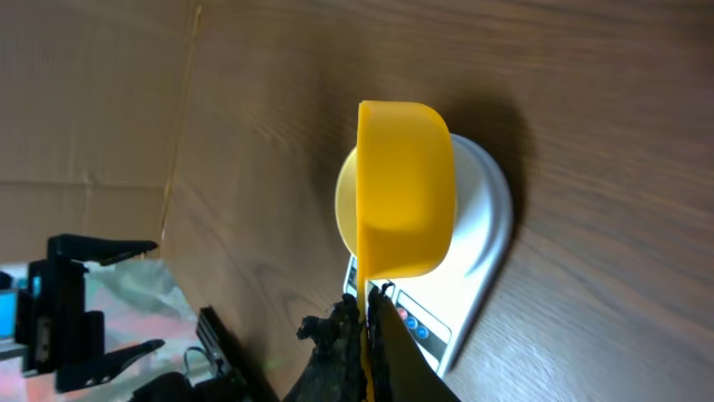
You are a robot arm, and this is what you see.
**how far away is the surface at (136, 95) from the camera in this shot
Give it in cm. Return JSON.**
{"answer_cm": 84.0}

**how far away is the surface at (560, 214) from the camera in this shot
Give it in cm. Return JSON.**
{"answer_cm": 28.4}

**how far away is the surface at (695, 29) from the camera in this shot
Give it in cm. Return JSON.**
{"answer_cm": 23.1}

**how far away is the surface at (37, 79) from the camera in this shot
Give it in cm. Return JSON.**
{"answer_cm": 72.7}

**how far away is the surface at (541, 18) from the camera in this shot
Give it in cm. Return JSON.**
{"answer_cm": 29.8}

